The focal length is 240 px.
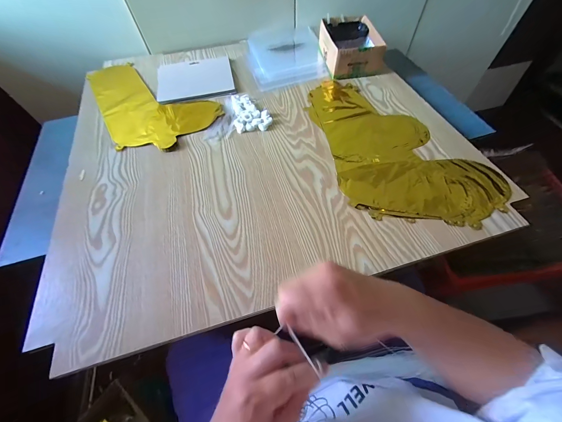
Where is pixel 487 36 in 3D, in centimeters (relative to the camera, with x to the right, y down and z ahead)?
(99.9, -84.5, 117.3)

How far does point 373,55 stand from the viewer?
599 mm

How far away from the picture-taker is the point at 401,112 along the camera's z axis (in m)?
0.554

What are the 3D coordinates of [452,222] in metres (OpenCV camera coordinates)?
(0.279, 0.018, 0.395)

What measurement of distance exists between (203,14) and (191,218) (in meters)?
0.754

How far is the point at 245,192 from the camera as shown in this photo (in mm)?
453

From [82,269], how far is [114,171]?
0.211 meters

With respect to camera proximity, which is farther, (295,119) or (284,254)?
(295,119)

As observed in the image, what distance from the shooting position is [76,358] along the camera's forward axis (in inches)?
12.47

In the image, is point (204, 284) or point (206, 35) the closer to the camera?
point (204, 284)

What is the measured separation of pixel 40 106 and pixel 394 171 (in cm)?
114.2

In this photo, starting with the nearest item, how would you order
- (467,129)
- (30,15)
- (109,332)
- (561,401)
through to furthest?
1. (561,401)
2. (109,332)
3. (467,129)
4. (30,15)

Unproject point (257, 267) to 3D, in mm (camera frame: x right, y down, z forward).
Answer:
(-36, 86, 371)

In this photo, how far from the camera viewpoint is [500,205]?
0.411 meters

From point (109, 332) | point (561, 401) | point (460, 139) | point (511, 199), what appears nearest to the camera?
point (561, 401)

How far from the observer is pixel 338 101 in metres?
0.584

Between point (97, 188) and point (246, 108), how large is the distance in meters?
0.358

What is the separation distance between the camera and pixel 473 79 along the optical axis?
1386mm

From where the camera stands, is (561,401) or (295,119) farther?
(295,119)

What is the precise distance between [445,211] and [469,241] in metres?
0.057

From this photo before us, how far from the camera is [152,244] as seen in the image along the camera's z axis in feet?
1.314

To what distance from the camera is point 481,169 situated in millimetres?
452

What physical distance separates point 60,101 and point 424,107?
1139 mm
